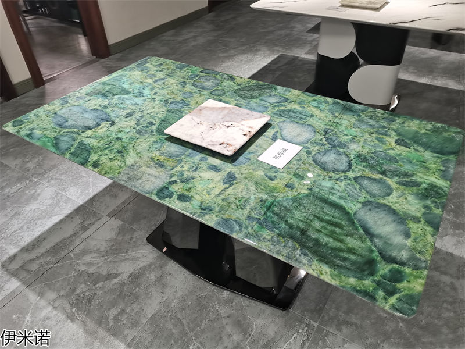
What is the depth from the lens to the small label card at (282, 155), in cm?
124.2
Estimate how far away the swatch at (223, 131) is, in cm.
137.1
